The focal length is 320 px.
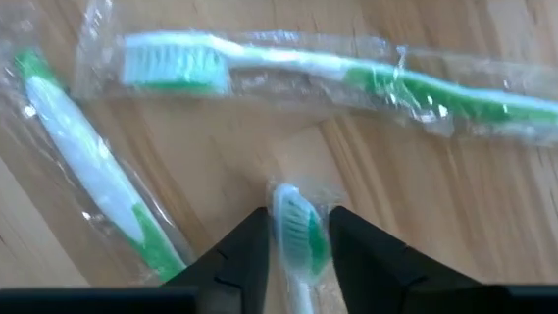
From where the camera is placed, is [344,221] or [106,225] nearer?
[344,221]

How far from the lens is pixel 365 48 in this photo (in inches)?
3.87

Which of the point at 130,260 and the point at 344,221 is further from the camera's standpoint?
the point at 130,260

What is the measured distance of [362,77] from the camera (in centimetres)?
9.7

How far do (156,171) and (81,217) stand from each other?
34 millimetres

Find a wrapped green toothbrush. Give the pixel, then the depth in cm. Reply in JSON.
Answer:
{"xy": [293, 232], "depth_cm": 10.1}

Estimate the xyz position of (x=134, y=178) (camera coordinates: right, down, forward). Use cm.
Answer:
(-5.0, 0.7, 10.9)

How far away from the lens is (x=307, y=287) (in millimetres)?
112

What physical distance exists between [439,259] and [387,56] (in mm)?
73

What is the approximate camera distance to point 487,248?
112 millimetres

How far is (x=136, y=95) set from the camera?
103 millimetres

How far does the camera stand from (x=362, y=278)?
0.076 meters

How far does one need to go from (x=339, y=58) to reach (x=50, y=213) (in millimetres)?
114

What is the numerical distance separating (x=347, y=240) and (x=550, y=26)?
0.290ft

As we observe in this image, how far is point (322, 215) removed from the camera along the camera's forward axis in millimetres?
110

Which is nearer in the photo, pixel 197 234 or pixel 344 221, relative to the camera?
pixel 344 221

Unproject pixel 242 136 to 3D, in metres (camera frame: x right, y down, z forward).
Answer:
(-0.012, -0.007, 0.105)

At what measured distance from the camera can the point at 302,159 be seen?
10.7 centimetres
